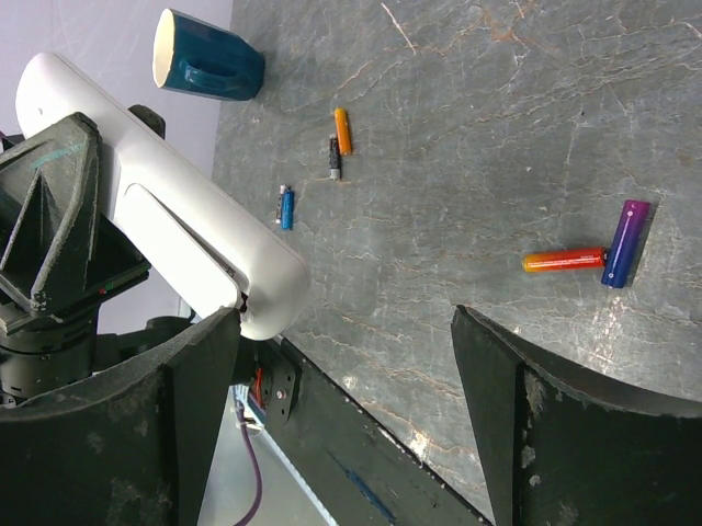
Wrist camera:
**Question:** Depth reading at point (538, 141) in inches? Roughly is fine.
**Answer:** 10 in.

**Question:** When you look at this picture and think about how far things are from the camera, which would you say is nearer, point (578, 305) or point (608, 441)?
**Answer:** Point (608, 441).

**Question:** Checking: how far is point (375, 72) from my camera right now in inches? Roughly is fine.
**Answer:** 14 in.

